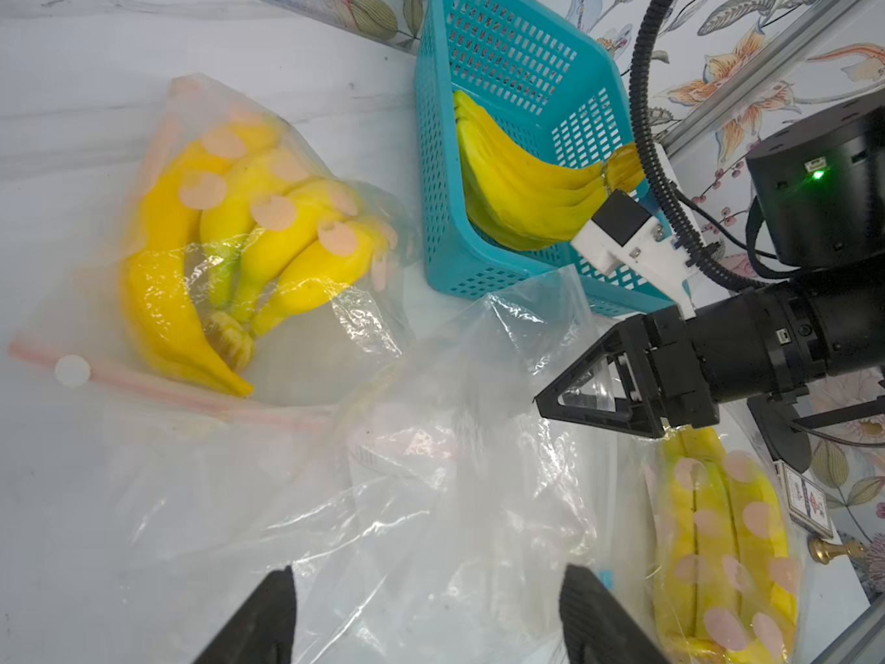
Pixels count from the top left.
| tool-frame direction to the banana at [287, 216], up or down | Up. |
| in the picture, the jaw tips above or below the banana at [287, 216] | Below. |
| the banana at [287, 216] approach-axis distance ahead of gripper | 0.192 m. |
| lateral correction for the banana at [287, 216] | Left. |
